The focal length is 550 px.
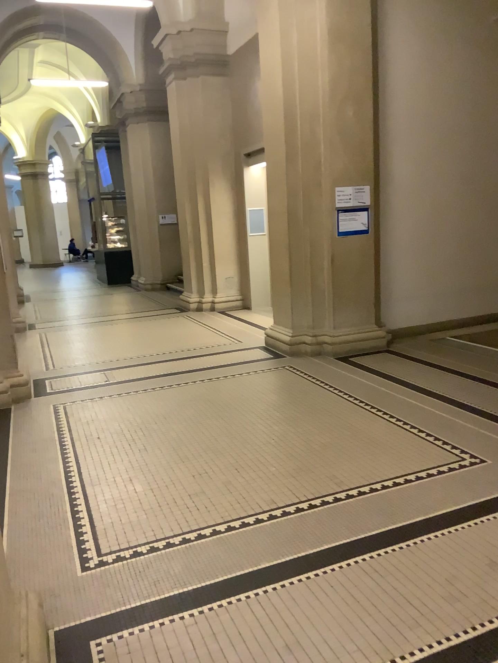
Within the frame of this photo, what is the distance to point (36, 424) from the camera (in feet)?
14.3

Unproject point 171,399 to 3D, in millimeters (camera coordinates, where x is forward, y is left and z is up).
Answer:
(4840, 674, -657)

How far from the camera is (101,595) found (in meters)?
2.28

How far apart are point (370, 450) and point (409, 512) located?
2.55 feet

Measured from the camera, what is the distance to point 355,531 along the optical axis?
105 inches

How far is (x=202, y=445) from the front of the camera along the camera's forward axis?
150 inches

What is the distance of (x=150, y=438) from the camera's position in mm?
3980

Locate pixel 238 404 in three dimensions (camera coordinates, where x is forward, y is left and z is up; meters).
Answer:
(4.62, 0.08, -0.67)

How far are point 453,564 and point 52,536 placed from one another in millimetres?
1890

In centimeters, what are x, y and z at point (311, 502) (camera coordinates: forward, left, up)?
(295, -34, -96)

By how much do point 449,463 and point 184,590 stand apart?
1.80m

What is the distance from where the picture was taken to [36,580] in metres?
2.39

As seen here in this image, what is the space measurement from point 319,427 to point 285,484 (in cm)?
90

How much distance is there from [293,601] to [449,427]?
2090 millimetres

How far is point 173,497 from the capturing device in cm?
308

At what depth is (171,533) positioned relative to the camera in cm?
271

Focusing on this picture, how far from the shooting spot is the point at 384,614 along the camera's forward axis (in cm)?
210
